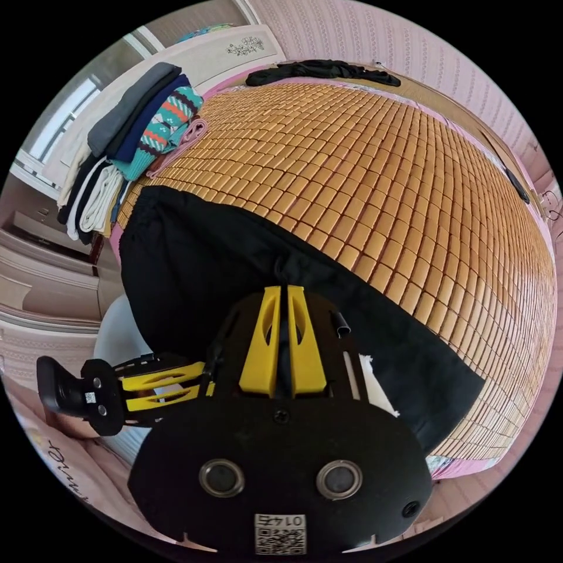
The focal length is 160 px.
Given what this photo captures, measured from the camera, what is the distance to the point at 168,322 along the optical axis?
23.5cm

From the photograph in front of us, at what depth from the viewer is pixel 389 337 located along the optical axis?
0.164 metres

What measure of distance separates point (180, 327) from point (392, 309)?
305mm

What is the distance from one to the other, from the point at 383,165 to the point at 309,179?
160 millimetres

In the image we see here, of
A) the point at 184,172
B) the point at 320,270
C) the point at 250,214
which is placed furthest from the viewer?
the point at 184,172

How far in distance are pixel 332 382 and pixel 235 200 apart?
309 mm

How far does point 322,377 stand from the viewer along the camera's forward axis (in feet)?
0.198

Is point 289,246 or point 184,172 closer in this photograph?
point 289,246

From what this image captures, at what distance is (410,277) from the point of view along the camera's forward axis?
0.633 ft

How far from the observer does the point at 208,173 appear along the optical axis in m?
0.308

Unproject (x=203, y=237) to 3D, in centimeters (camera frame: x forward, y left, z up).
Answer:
(23.9, 12.8, 8.0)

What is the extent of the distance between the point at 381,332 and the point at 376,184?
250 mm

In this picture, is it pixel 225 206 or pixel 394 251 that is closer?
pixel 394 251

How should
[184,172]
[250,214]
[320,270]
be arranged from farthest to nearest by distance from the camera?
[184,172] → [250,214] → [320,270]

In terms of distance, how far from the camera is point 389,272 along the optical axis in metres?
0.200

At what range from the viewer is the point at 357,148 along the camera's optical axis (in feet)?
0.824

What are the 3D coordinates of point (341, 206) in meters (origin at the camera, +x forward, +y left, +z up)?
(0.234, -0.091, 0.128)

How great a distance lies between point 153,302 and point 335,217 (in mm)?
339

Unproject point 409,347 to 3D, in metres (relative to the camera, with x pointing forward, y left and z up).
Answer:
(0.157, -0.152, -0.073)

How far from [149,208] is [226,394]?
0.380m

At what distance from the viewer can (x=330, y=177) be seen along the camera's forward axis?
25.1 centimetres

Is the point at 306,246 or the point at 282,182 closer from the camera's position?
the point at 306,246

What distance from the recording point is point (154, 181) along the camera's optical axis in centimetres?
38.1
